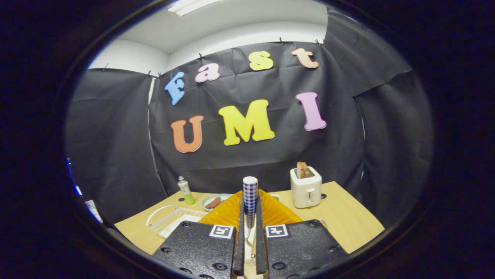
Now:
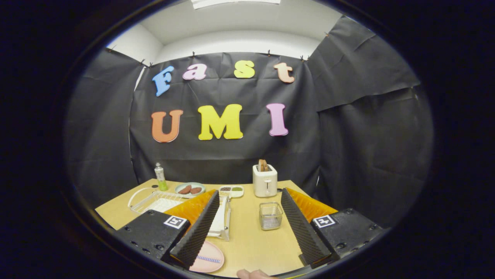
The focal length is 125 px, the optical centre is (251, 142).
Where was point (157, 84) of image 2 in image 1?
[170, 92]
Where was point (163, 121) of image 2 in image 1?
[184, 130]
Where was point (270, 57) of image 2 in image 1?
[283, 44]
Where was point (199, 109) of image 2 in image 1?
[220, 111]
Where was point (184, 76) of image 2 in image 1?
[196, 79]
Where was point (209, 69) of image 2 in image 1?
[221, 67]
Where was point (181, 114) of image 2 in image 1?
[202, 120]
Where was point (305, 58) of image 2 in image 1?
[320, 41]
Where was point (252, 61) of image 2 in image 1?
[267, 51]
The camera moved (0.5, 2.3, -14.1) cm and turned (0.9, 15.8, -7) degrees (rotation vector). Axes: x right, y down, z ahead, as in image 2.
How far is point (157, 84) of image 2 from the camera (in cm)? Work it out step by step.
Same point in image 1: (170, 92)
Lens distortion: too large to triangulate
Depth by eye ≈ 81.9 cm
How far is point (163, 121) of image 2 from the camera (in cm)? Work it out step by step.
Same point in image 1: (184, 130)
Lens distortion: too large to triangulate
Depth by eye ≈ 85.2 cm
